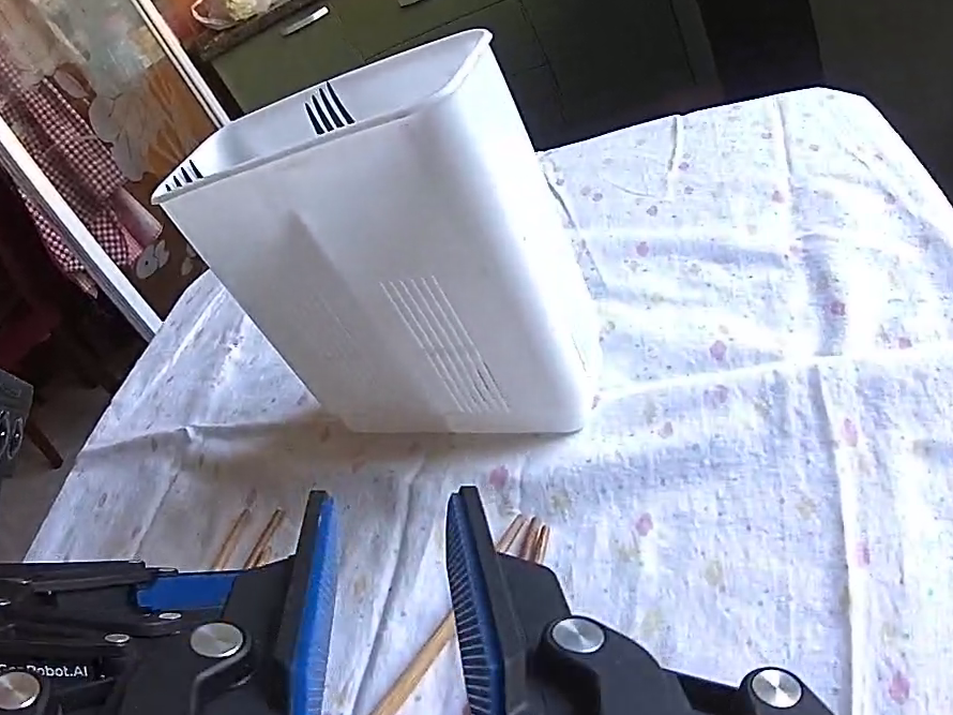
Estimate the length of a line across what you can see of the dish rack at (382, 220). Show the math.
Physical size ≈ 16.1 cm
Edge pixels: (309, 88), (450, 431)
Apparent size = sqrt((450 - 309)^2 + (431 - 88)^2) = 371 px
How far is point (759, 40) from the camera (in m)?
1.011
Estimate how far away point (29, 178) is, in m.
1.043
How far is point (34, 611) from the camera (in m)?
0.173
